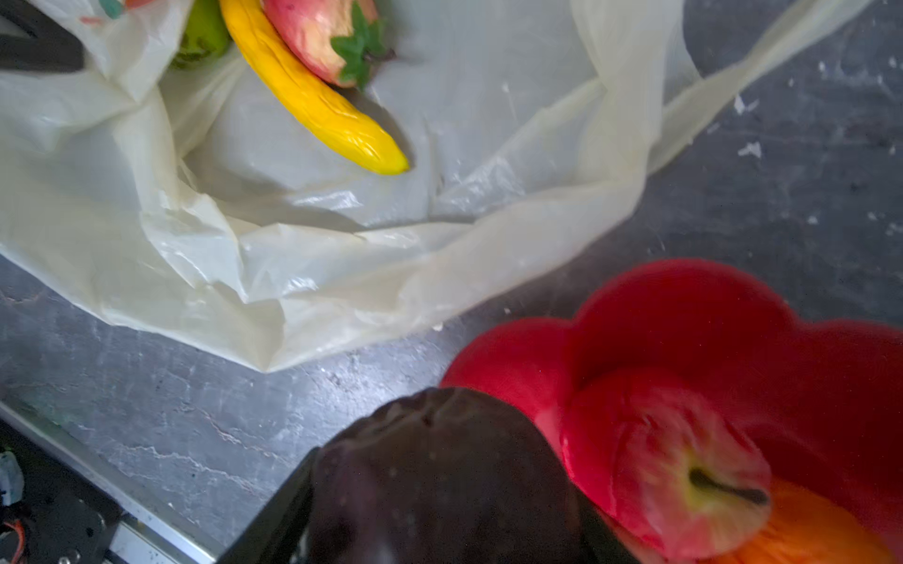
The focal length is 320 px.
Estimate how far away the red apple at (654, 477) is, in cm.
11.6
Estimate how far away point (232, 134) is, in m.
0.219
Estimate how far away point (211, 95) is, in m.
0.218
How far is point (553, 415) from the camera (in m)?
0.170
